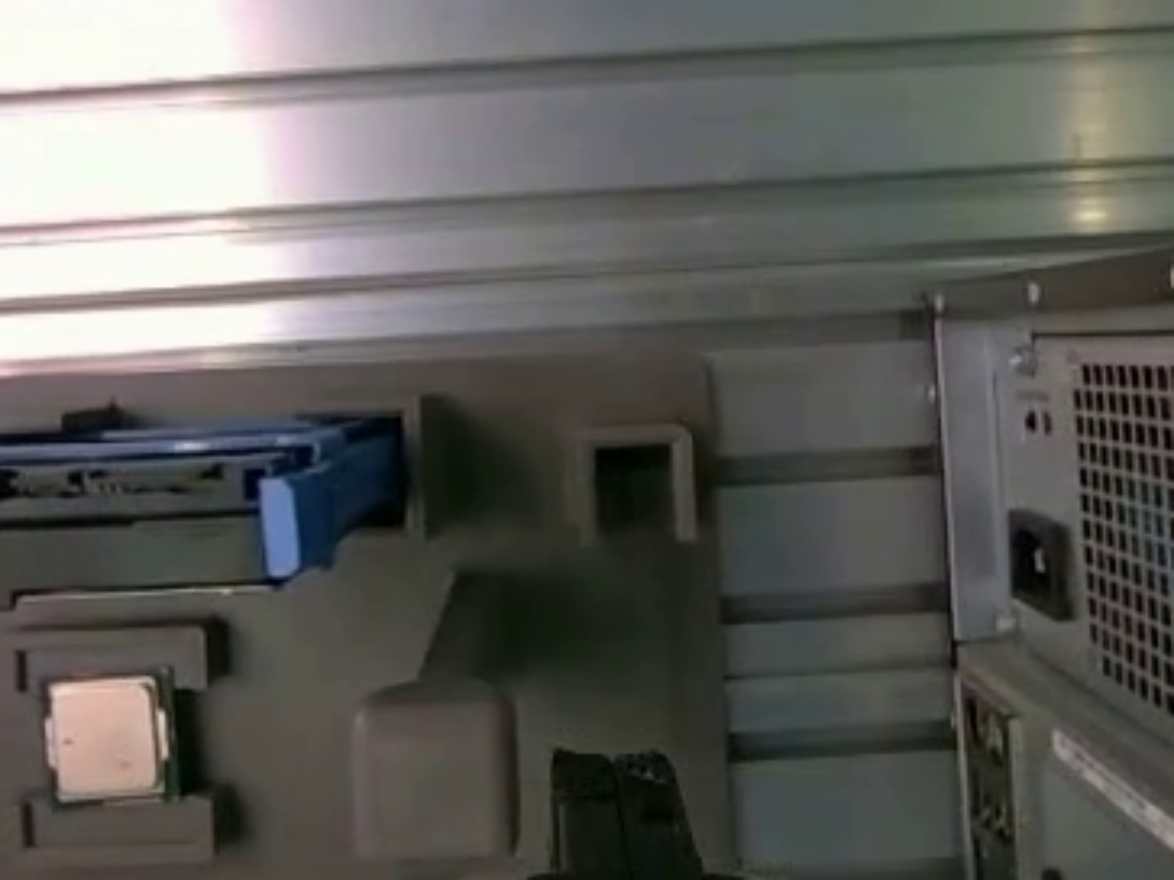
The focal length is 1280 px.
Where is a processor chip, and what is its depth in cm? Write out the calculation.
Pixel: (108, 723)
Endpoints: (46, 739), (169, 739)
Size in pixels = 169 − 46 = 123 px
True size ≈ 3.4 cm
Depth = focal length × true size / size in pixels = 1280 × 3.4 / 123 = 35.4 cm
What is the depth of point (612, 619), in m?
0.363
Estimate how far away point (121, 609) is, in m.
0.362
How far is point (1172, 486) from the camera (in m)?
0.257
